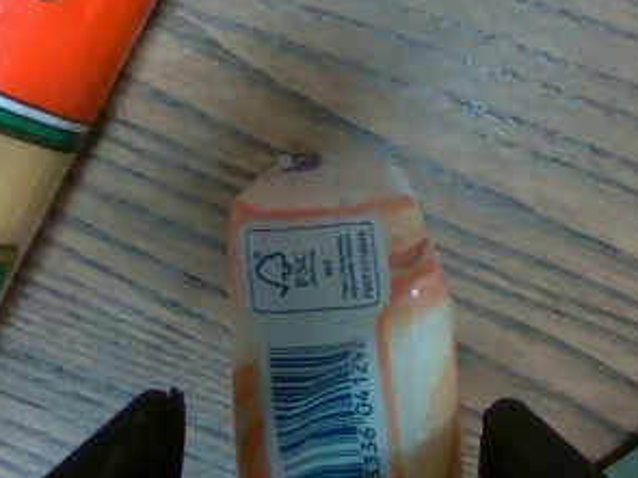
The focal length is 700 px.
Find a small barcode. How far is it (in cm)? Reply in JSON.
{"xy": [312, 390], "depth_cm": 8.7}
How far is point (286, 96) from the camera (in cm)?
13.7
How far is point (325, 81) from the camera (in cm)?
13.7
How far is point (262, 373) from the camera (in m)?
0.088
